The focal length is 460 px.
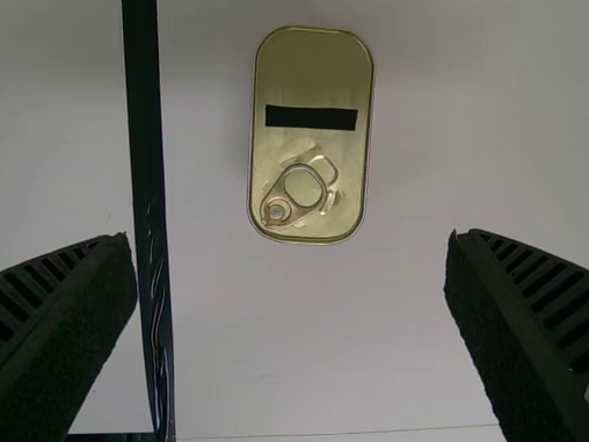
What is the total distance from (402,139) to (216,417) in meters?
0.202

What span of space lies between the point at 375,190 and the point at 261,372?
13.0cm

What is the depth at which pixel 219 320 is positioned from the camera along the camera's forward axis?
0.275 m

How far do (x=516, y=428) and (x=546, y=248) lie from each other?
0.755 ft

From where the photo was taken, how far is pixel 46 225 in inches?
10.47

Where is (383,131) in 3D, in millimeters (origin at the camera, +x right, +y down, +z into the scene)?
(52, -52, 261)

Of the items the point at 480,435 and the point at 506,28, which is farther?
the point at 480,435

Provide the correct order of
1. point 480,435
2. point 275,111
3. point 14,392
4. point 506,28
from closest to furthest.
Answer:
1. point 14,392
2. point 275,111
3. point 506,28
4. point 480,435

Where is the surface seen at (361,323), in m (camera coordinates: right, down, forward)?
(0.041, 0.062, 0.276)

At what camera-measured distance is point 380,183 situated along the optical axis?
265 millimetres

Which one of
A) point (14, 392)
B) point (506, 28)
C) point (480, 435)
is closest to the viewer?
point (14, 392)

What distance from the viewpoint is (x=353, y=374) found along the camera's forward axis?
0.921ft

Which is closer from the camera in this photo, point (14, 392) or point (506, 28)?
point (14, 392)

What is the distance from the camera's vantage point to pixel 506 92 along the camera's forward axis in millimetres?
258

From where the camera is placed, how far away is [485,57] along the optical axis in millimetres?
255

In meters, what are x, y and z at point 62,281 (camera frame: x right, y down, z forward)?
(-0.048, 0.012, 0.097)

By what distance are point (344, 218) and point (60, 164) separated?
6.43 inches

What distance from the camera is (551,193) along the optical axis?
0.267m

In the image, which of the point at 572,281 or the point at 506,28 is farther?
the point at 506,28

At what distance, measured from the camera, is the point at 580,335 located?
7.3cm

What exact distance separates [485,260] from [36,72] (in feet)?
0.843

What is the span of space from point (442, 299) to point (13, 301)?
0.238 metres

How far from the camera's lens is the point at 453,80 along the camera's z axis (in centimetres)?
25.7
